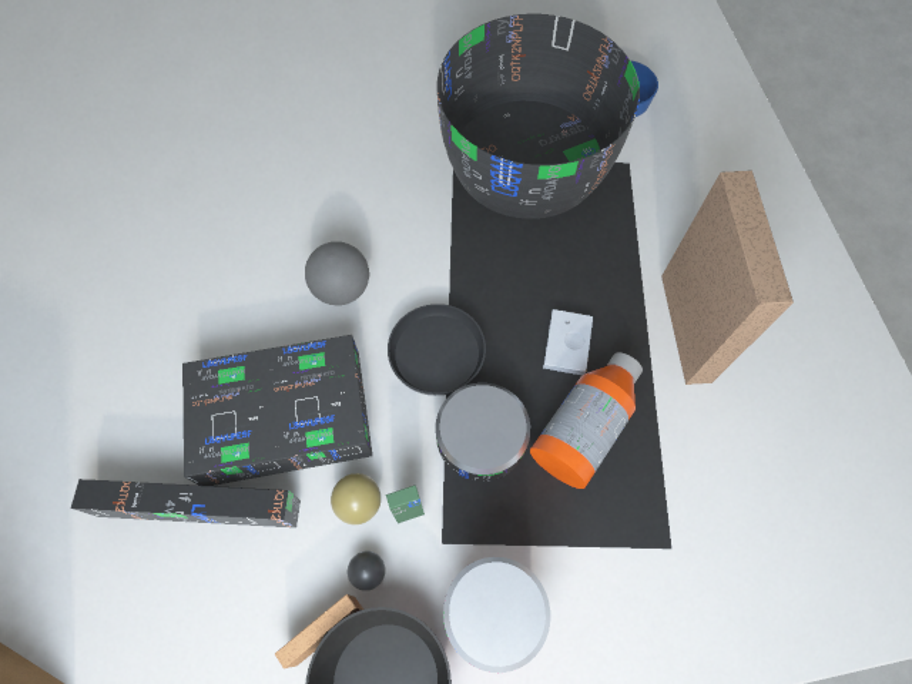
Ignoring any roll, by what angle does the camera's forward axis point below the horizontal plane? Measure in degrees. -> 66 deg
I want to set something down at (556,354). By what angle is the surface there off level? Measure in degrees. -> 0 deg
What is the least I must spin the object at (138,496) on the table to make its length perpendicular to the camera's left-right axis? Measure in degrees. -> 86 deg
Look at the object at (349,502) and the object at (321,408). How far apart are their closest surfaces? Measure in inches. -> 0.7 inches
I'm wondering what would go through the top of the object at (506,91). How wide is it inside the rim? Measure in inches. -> 7.8 inches
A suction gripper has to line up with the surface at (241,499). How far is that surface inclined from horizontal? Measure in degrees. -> 0 deg
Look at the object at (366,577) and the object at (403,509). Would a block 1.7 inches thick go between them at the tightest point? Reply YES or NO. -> NO
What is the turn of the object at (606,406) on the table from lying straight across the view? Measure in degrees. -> 54 deg
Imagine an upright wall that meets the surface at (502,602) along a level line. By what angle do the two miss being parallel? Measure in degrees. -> 90 deg
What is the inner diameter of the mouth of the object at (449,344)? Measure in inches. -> 3.6 inches
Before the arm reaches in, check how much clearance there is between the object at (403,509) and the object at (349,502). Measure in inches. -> 0.4 inches
